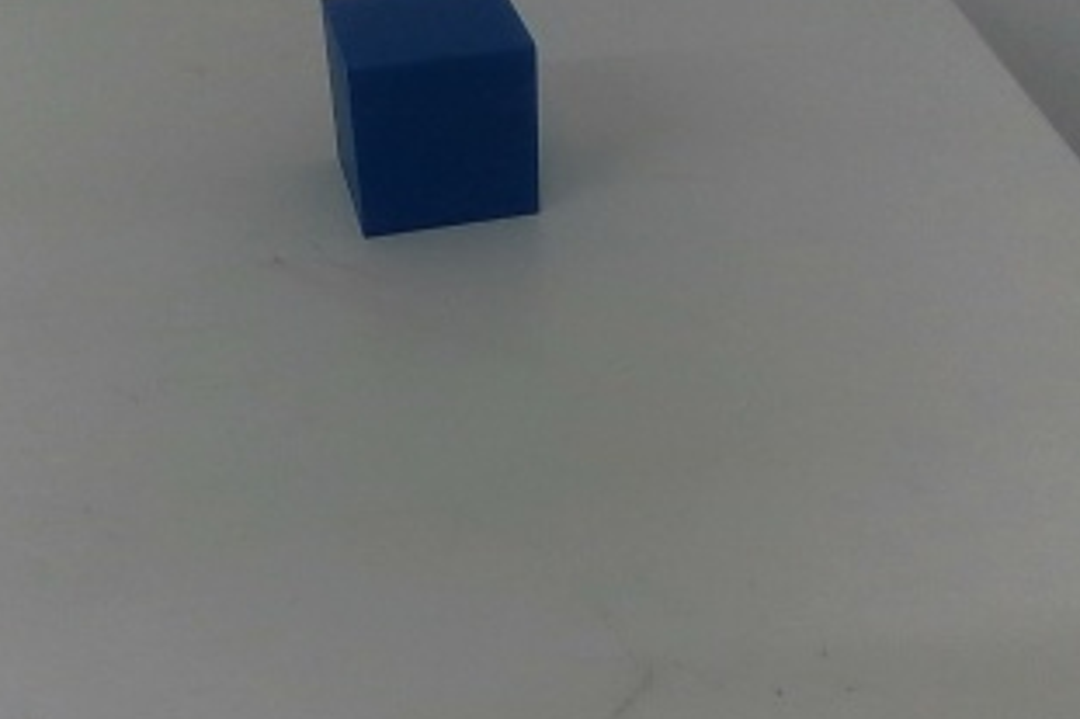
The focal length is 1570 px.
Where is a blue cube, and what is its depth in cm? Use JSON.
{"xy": [435, 57], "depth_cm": 41.8}
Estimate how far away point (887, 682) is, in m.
0.30
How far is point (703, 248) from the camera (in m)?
0.43
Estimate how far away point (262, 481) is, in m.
0.36
